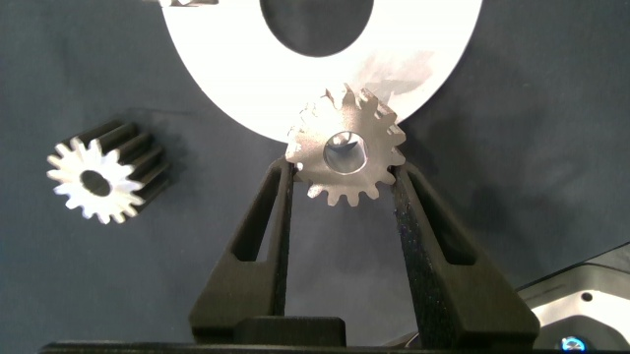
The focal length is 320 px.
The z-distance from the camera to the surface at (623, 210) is 18 cm.
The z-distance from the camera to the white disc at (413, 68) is 15 cm.
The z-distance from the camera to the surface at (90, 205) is 17 cm.
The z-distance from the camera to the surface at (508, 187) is 18 cm.
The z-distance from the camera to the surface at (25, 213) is 21 cm.
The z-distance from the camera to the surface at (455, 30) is 14 cm.
